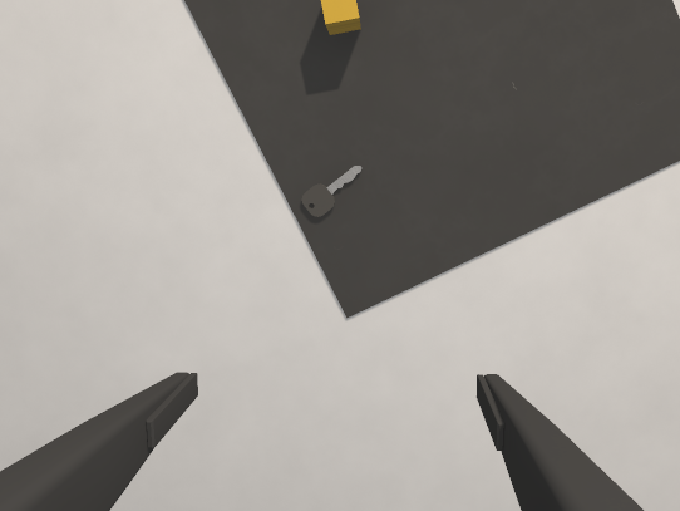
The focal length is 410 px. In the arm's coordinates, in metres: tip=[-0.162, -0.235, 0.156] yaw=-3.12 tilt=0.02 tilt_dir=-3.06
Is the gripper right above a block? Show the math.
Block: pixel (340, 8)
Spot straight below the gripper: (362, 262)
Error right in the image ≈ -0.012 m
Error up in the image ≈ 0.174 m
Image right, in the arm's axes = (cos(yaw), sin(yaw)) = (cos(-3.12), sin(-3.12)) = (-1.000, -0.022)
Image up, in the arm's axes = (-sin(yaw), cos(yaw)) = (0.022, -1.000)
Move = error right × image right + error up × image up = -0.012 × (-1.000, -0.022) + 0.174 × (0.022, -1.000) = (0.016, -0.174) m
Target = tip + move = (-0.162, -0.235) + (0.016, -0.174) = (-0.146, -0.409) m
Distance to move = √(0.016² + (-0.174)²) = 0.175 m
Lined up (within 0.02 m)? 0.175 ≥ 0.02, so no
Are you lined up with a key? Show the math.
Key: pixel (325, 193)
Spot straight below the gripper: (362, 262)
Error right in the image ≈ -0.027 m
Error up in the image ≈ 0.052 m
Image right, in the arm's axes = (cos(yaw), sin(yaw)) = (cos(-3.12), sin(-3.12)) = (-1.000, -0.022)
Image up, in the arm's axes = (-sin(yaw), cos(yaw)) = (0.022, -1.000)
Move = error right × image right + error up × image up = -0.027 × (-1.000, -0.022) + 0.052 × (0.022, -1.000) = (0.028, -0.051) m
Target = tip + move = (-0.162, -0.235) + (0.028, -0.051) = (-0.134, -0.286) m
Distance to move = √(0.028² + (-0.051)²) = 0.058 m
Lined up (within 0.02 m)? 0.058 ≥ 0.02, so no
